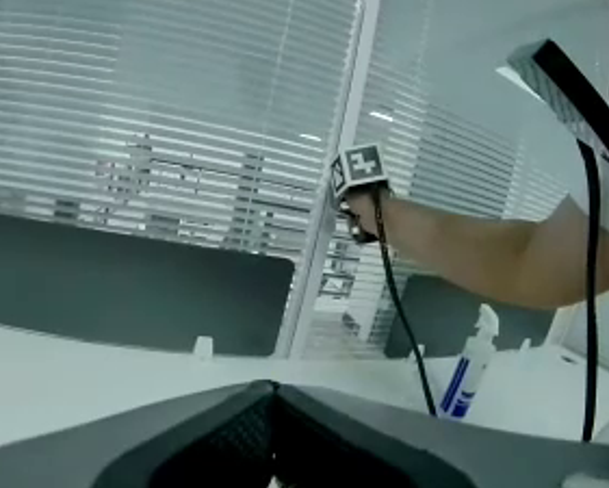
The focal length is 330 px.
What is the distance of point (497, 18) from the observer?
0.765m

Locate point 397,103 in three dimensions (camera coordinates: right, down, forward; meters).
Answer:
(0.224, -0.328, 0.722)

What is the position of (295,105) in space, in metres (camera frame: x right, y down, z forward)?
(-0.015, -0.289, 0.646)

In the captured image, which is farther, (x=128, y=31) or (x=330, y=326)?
(x=330, y=326)

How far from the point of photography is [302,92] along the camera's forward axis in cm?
64.4

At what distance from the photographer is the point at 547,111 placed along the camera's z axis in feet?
2.959

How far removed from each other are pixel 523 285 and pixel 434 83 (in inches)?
23.70

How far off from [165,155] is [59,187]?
0.217 metres

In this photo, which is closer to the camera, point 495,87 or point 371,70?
point 371,70

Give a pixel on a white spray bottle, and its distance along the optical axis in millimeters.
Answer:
(462,378), 635 millimeters

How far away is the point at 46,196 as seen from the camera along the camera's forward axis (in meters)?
0.507

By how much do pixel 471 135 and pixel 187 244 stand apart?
2.505 ft

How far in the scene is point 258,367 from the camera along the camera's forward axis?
0.694 metres

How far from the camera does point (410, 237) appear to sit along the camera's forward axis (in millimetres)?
462

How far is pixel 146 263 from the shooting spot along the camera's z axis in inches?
22.93

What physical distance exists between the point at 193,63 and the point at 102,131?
0.717ft

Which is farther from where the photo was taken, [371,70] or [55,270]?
[371,70]

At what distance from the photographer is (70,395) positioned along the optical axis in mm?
440
